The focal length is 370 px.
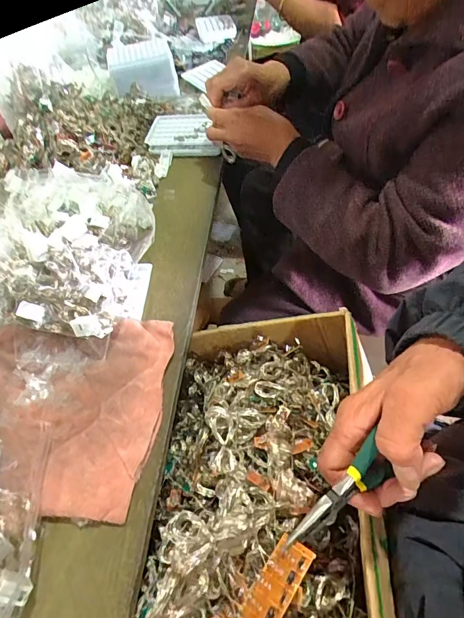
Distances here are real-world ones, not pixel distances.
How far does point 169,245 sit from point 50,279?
0.18 meters

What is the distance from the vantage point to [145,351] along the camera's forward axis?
41.8 cm

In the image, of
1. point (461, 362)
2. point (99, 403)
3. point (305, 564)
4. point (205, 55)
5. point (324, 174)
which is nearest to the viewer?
point (305, 564)

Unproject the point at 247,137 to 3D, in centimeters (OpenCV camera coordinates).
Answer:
(2.3, -25.2, 54.9)

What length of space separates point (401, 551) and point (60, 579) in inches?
11.10

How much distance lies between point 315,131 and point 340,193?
0.33 m

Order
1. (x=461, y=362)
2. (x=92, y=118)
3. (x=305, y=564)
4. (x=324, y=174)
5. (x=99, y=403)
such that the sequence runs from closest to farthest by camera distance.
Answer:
(x=305, y=564), (x=461, y=362), (x=99, y=403), (x=324, y=174), (x=92, y=118)

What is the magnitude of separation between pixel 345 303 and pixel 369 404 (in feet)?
1.39

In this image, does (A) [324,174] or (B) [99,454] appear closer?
(B) [99,454]

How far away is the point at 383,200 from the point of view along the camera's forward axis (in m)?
0.46

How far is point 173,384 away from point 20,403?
0.536 ft

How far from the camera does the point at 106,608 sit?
29.4 centimetres

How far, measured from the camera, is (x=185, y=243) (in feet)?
1.76

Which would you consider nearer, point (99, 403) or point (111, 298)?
point (99, 403)

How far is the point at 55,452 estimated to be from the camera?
0.36 m

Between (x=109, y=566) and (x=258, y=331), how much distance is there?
27.6 centimetres

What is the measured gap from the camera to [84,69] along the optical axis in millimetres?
840

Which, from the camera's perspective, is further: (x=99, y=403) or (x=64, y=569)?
(x=99, y=403)

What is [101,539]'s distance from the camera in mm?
323

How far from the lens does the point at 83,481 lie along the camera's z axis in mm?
340

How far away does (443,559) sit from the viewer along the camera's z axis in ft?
0.97

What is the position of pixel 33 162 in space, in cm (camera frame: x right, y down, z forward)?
(-33.0, -24.4, 62.4)

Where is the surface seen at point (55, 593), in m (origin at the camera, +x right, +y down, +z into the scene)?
(-0.144, 0.231, 0.305)
